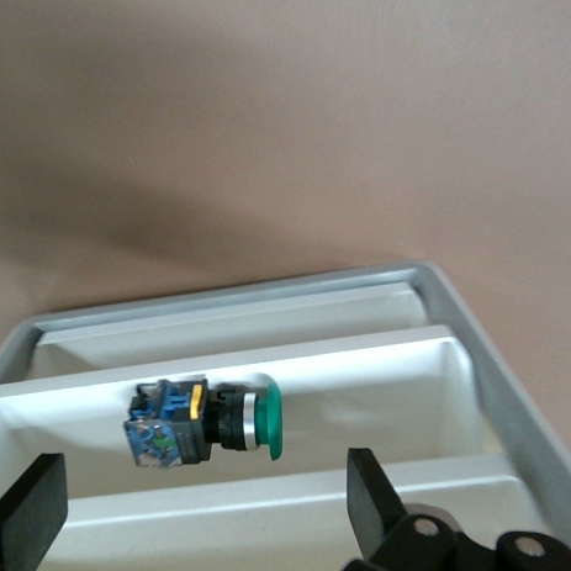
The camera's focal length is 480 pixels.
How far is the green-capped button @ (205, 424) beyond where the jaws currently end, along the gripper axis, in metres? 0.07 m more.
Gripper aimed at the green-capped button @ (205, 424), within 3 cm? Yep
